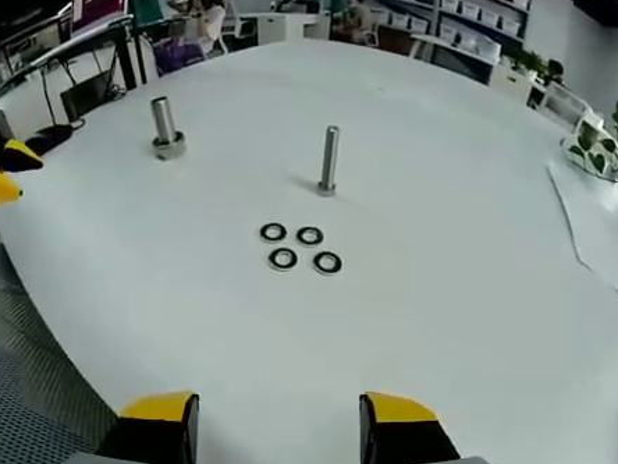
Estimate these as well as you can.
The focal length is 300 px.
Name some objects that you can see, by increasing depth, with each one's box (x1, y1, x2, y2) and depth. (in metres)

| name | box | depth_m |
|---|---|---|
| black metal washer | [267, 248, 298, 272] | 0.204 |
| black metal washer | [296, 226, 324, 247] | 0.217 |
| black metal washer | [259, 223, 287, 242] | 0.221 |
| silver metal bolt | [317, 125, 340, 196] | 0.242 |
| silver metal bolt | [152, 98, 185, 160] | 0.290 |
| office chair | [220, 0, 256, 40] | 2.684 |

